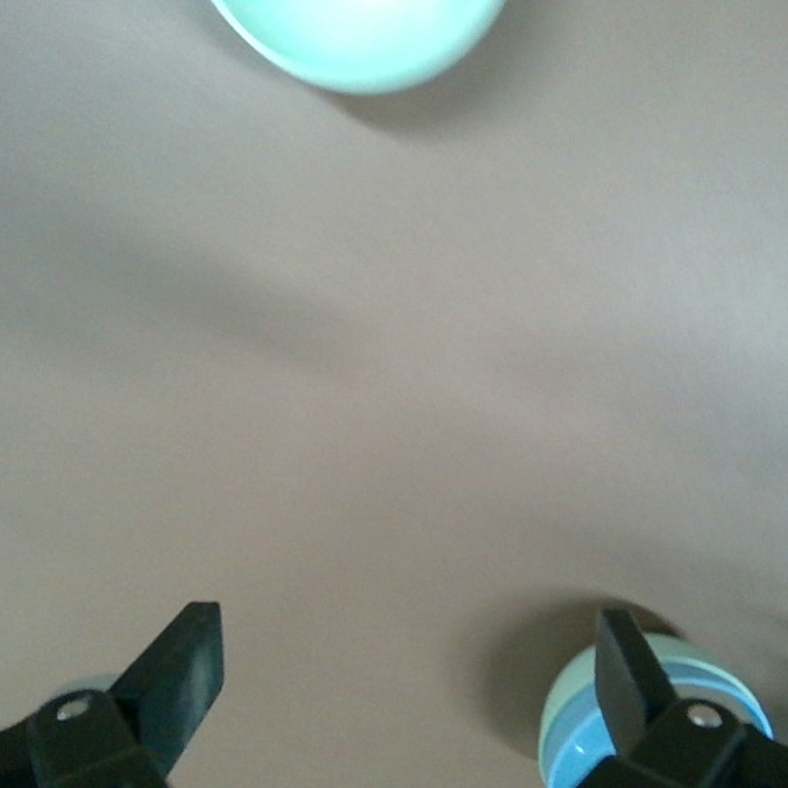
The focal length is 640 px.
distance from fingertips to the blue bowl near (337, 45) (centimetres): 26.2
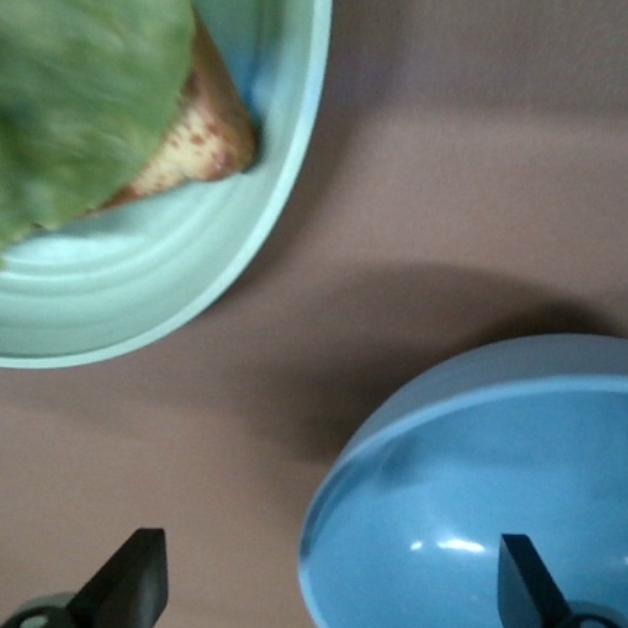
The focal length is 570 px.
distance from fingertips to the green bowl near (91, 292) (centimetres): 10.7
